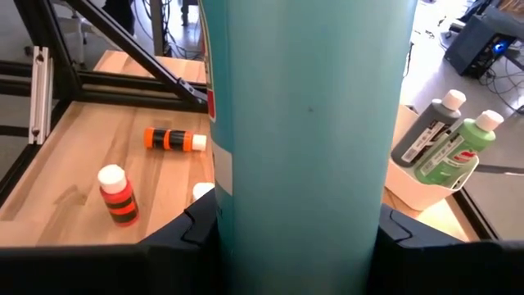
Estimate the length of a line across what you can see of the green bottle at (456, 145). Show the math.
Actual size ≈ 5.1 cm
Opposite edges: (449, 136), (470, 160)
Size in pixels = √((470 - 449)² + (160 - 136)²) = 32 px
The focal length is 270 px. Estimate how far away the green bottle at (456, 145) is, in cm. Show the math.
Depth = focal length × actual size / size in pixels = 270 × 5.1 / 32 = 43.0 cm
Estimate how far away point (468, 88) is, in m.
2.70
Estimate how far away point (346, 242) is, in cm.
6.0
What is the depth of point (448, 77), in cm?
279.6
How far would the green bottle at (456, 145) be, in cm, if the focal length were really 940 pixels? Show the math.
Depth = focal length × actual size / size in pixels = 940 × 5.1 / 32 = 149.8 cm
